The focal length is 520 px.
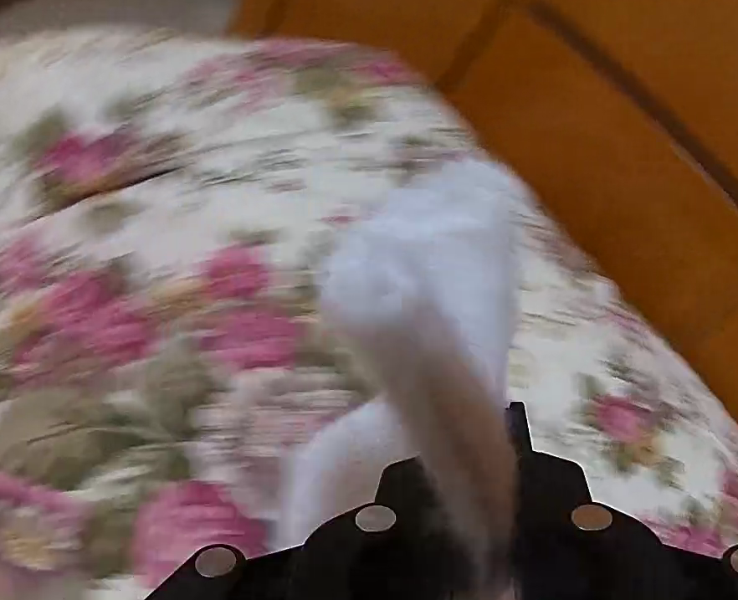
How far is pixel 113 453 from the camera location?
7.32 inches

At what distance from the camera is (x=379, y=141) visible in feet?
1.262

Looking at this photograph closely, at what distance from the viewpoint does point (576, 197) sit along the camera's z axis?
0.504m

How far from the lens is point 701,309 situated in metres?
0.432

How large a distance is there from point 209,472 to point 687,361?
18.53 inches

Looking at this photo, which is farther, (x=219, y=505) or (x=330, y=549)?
(x=219, y=505)

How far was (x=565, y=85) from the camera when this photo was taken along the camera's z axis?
18.72 inches

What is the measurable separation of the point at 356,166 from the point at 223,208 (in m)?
0.111

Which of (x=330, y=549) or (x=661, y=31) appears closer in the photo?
(x=330, y=549)

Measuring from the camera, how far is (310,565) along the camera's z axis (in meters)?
0.068

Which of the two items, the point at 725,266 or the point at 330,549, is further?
the point at 725,266

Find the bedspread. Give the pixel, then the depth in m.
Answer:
(106, 279), 0.230 m

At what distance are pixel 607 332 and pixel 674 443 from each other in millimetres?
104

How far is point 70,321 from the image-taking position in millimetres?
209

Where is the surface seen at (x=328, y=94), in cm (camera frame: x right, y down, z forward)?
(-3.8, -16.2, 38.9)

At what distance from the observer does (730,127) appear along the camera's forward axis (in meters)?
0.364

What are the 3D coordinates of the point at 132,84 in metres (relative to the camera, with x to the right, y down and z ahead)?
(-0.163, -0.136, 0.293)

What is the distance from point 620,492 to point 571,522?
25.6 centimetres
